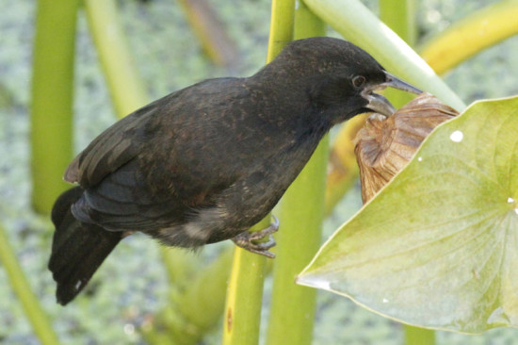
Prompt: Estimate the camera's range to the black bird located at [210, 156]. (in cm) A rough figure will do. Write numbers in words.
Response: Fifty-seven centimetres

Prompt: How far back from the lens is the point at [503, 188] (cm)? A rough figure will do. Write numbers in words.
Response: Forty-four centimetres

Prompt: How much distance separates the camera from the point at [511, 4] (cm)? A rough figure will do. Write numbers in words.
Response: Sixty-one centimetres

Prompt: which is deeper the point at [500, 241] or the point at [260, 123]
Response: The point at [260, 123]

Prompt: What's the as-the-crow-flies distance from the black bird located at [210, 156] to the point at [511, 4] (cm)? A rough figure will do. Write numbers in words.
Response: Seventeen centimetres

